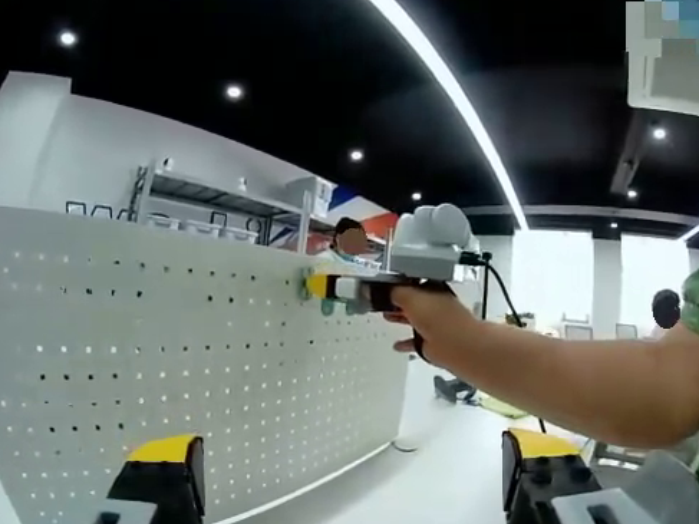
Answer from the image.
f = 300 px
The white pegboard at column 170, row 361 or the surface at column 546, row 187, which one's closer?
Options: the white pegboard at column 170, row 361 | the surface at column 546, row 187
the white pegboard at column 170, row 361
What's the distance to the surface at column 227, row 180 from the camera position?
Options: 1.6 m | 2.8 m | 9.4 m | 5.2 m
2.8 m
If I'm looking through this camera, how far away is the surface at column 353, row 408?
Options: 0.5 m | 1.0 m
0.5 m
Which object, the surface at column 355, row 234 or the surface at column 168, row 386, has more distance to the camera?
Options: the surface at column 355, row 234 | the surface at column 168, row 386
the surface at column 355, row 234
